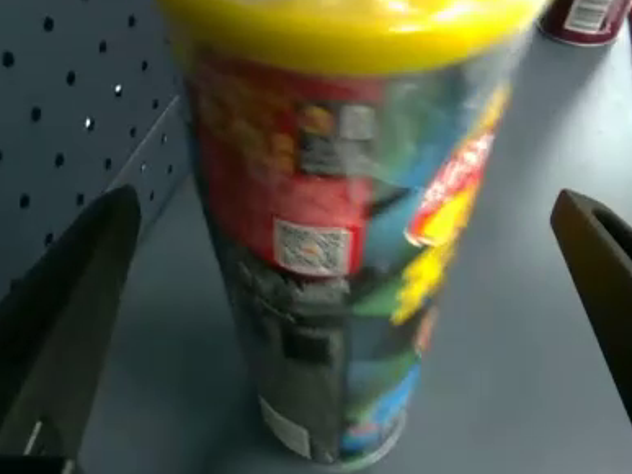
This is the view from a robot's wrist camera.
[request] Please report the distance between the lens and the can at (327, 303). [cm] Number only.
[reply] 12.7
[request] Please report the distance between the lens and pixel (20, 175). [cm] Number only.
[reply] 21.5
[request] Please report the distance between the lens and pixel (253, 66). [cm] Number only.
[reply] 7.8
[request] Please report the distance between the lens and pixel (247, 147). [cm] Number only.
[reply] 9.3
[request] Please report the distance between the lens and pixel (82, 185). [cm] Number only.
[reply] 25.2
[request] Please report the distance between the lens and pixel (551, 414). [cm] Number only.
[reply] 23.7
